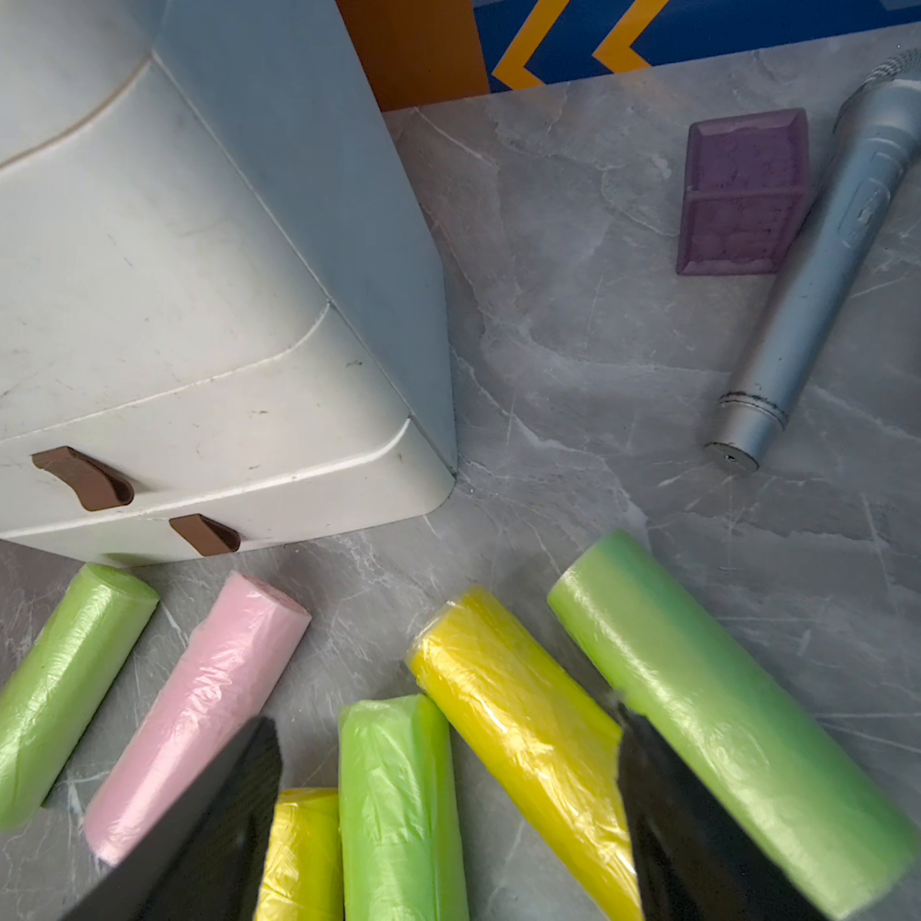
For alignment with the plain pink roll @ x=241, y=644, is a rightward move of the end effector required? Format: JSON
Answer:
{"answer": false}
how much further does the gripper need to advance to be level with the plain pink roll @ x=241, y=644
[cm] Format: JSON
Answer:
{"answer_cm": 13.0}
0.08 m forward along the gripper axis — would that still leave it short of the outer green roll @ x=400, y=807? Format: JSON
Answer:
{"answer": false}
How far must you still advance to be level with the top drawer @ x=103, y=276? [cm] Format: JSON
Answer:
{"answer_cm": 7.9}
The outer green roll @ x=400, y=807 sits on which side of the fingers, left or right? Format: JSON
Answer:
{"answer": "left"}
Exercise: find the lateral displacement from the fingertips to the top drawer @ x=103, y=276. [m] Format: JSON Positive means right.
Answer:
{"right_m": -0.092}
